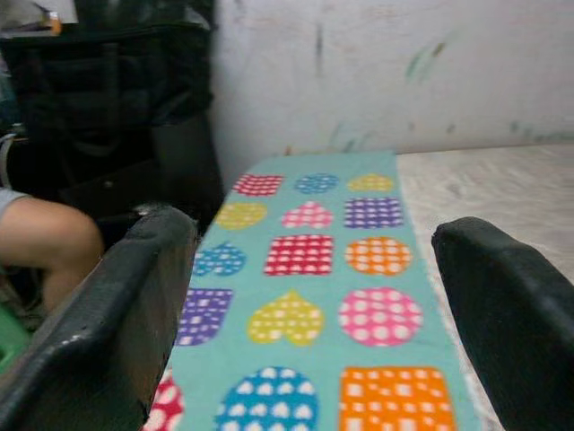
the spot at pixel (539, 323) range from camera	62 mm
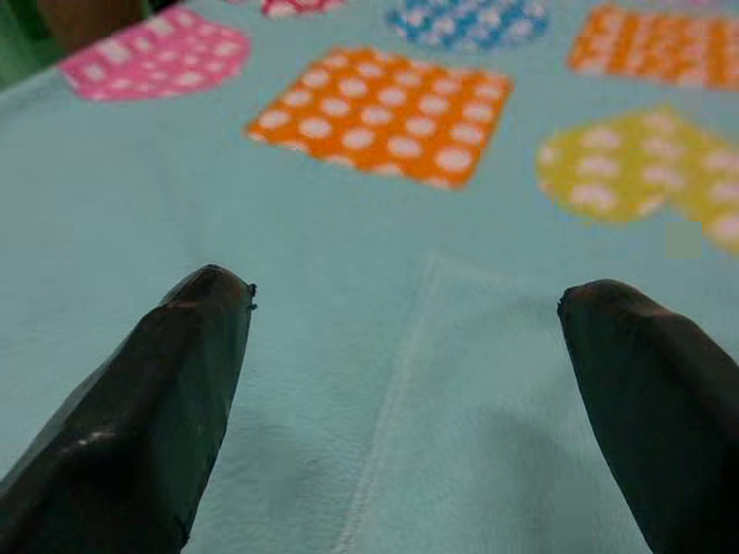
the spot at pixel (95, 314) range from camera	176 mm
